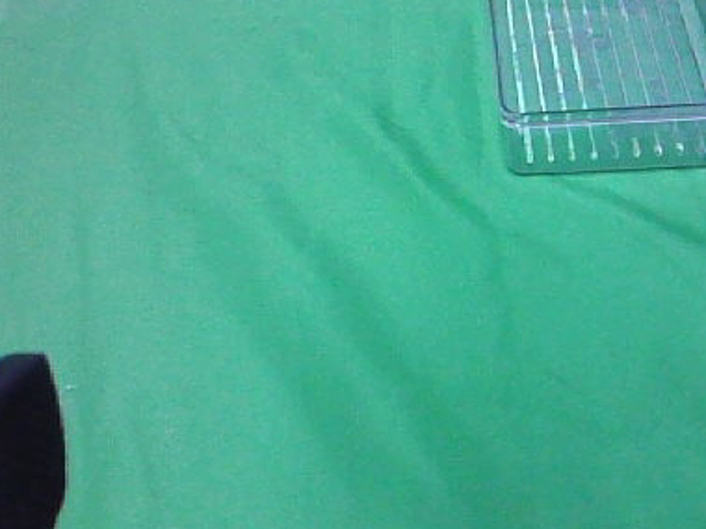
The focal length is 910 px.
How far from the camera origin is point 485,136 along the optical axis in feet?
1.529

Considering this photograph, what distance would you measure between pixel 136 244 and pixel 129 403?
0.270ft

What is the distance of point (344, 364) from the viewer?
400 millimetres

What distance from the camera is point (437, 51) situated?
50.5cm

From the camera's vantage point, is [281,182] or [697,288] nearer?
[697,288]

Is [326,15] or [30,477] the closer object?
[30,477]

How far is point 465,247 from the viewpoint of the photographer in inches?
16.85

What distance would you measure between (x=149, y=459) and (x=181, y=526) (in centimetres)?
3.2

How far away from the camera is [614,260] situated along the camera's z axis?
1.366ft

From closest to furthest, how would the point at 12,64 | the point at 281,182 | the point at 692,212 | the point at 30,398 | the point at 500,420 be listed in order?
1. the point at 30,398
2. the point at 500,420
3. the point at 692,212
4. the point at 281,182
5. the point at 12,64

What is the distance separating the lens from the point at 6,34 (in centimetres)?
54.2

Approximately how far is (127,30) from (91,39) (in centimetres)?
2.0

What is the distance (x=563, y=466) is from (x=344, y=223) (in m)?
0.152

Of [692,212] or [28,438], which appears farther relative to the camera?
[692,212]

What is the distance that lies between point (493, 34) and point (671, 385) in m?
0.202

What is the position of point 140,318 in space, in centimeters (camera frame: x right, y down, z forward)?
(-9.4, 2.3, 42.3)

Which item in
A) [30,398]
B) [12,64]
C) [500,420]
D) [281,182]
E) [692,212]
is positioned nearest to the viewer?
[30,398]

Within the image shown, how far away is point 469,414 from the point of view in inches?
15.01

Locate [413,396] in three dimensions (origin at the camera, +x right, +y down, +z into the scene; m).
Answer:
(0.025, 0.055, 0.389)

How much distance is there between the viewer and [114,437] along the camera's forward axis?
0.393 meters

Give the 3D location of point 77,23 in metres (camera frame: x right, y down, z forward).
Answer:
(-0.161, -0.142, 0.542)

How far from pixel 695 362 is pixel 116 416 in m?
0.243

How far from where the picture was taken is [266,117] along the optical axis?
487mm
